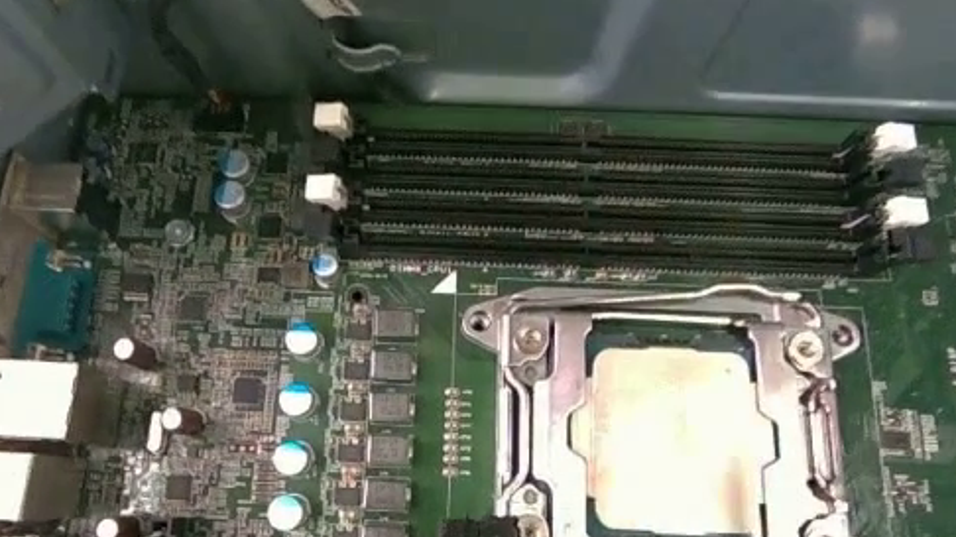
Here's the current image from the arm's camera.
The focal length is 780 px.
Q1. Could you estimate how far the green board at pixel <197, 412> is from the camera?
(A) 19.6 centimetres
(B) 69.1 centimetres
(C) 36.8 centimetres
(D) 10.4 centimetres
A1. A

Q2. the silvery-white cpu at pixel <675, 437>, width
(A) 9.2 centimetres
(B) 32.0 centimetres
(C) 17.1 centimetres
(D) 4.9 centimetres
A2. D

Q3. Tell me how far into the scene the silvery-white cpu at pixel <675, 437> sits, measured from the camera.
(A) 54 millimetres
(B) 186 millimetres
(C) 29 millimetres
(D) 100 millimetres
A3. B

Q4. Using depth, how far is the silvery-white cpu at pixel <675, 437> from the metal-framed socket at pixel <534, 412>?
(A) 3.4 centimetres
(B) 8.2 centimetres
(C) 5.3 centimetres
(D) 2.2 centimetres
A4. A

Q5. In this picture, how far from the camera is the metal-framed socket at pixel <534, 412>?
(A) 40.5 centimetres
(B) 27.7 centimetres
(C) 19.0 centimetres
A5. C

